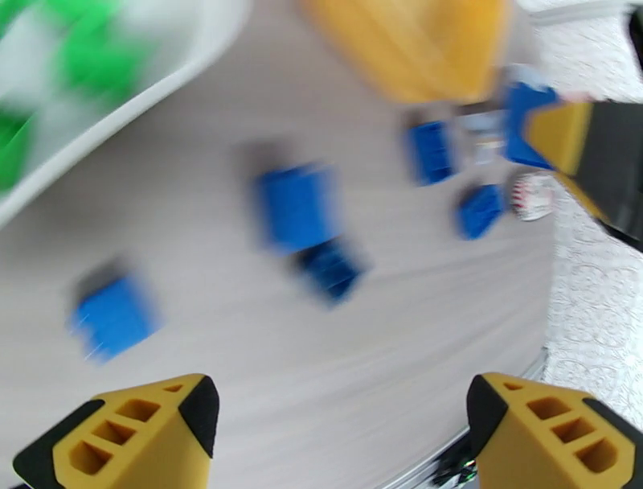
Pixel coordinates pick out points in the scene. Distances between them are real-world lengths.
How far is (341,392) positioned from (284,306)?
9.2cm

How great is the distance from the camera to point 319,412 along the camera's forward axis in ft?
0.76

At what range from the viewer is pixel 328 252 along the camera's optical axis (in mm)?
203

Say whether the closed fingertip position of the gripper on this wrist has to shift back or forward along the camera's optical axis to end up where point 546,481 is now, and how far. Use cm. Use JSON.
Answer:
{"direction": "back", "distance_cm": 4.7}

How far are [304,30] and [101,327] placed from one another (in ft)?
0.73

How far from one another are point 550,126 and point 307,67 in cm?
15.9

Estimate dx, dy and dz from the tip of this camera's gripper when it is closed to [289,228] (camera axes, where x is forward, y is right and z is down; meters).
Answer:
(0.084, -0.024, -0.053)

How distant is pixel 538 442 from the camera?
0.05 metres

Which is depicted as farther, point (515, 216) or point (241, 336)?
point (515, 216)

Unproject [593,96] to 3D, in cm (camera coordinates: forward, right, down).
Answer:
(46.8, 53.0, -28.5)

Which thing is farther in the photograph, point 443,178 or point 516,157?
point 443,178

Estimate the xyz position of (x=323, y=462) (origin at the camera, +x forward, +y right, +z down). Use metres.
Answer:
(0.237, -0.007, 0.190)

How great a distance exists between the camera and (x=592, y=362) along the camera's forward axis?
517 mm

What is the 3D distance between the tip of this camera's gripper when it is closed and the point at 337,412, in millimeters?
177

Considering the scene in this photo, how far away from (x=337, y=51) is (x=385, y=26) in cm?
6.5

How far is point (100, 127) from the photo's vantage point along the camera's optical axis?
0.286 feet

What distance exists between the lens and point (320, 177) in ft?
0.60

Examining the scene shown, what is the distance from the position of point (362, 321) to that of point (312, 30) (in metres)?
0.22

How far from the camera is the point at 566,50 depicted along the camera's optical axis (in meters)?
0.49

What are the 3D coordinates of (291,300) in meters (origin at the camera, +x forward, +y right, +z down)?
(0.213, -0.026, 0.040)

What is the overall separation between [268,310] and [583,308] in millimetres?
678

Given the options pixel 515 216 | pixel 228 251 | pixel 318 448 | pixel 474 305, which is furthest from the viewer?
pixel 515 216

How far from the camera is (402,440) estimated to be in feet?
0.98

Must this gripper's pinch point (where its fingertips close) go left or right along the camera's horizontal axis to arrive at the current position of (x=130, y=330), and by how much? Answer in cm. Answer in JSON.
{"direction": "left", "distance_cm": 10.2}

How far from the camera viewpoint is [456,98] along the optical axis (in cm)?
19.8

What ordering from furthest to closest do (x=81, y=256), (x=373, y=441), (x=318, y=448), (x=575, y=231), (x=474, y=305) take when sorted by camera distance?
1. (x=575, y=231)
2. (x=474, y=305)
3. (x=373, y=441)
4. (x=318, y=448)
5. (x=81, y=256)

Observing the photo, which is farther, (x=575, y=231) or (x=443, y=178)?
(x=575, y=231)
